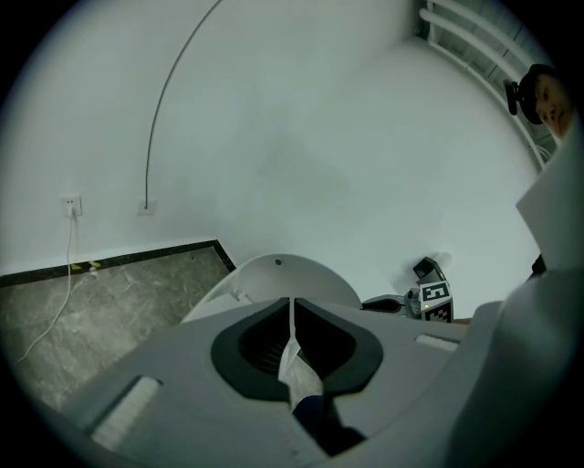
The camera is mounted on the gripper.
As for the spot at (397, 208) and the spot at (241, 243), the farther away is the spot at (241, 243).
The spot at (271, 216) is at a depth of 89.6 cm.
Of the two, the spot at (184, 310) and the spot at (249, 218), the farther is the spot at (249, 218).
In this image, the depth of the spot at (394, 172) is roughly 59.6 cm.
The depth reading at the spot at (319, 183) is 76.1 cm.
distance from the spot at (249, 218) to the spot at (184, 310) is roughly 73.2 cm
